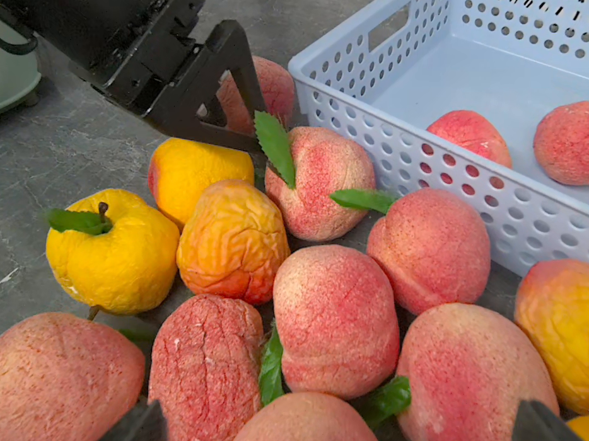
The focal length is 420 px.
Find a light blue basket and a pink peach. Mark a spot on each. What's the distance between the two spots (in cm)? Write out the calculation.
Light blue basket: pixel (517, 39), depth ≈ 43.0 cm
Pink peach: pixel (336, 315), depth ≈ 19.3 cm
Difference across the image ≈ 26.4 cm
Depth difference = 43.0 − 19.3 = 23.7 cm
Total distance = √(difference across the image² + depth difference²) = √(26.4² + 23.7²) = 35.5 cm
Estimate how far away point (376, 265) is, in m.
0.217
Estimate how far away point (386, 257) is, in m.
0.236
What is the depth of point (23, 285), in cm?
28.9
